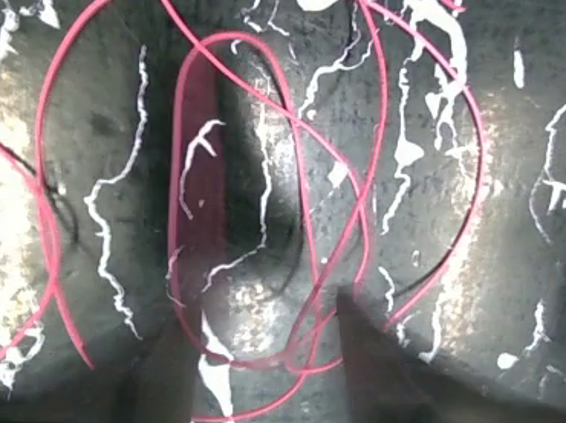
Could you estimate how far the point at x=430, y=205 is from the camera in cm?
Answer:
about 17.6 centimetres
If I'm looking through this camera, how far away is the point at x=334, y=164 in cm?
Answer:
about 16.7 centimetres
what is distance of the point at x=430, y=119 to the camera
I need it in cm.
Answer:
about 16.9 centimetres
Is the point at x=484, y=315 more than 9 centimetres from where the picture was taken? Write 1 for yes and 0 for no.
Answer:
1
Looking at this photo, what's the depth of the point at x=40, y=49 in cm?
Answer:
about 14.3 centimetres
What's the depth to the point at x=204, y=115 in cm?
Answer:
about 15.6 centimetres
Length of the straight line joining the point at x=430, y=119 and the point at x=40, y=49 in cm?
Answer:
about 10.4 centimetres
